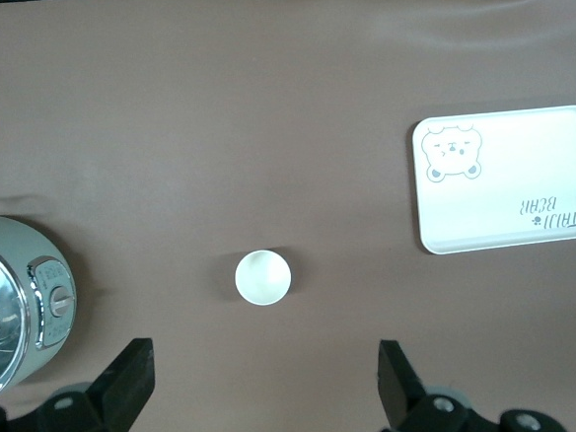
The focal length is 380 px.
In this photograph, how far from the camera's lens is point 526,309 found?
0.643 meters

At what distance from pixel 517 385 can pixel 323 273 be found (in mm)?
391

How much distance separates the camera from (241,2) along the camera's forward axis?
0.594 m

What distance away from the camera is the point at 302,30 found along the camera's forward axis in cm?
60.2

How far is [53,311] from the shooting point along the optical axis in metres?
0.499

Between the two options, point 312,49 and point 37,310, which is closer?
point 37,310

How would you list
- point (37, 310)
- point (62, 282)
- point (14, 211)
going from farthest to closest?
point (14, 211) > point (62, 282) > point (37, 310)

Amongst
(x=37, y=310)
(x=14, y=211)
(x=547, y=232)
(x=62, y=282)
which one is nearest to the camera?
(x=37, y=310)

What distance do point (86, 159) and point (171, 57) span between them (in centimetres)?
20.5

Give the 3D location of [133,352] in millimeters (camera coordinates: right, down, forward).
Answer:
(-55, 49, 137)

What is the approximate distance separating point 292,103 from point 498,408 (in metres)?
0.622

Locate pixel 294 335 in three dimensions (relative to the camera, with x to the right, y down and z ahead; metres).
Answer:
(0.011, 0.195, 0.621)

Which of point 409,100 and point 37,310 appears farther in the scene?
point 409,100

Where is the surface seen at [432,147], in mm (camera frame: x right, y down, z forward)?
(235, -112, 619)

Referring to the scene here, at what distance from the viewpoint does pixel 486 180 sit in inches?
24.73

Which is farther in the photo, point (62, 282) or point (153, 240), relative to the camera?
point (153, 240)

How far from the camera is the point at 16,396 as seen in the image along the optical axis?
600 mm

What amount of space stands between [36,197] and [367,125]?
1.742 feet

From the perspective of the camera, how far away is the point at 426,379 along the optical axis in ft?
2.090

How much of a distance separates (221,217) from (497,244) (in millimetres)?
459

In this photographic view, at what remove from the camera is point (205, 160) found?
23.67 inches

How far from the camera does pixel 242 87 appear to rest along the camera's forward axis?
0.600 metres

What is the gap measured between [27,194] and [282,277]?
41.5 cm
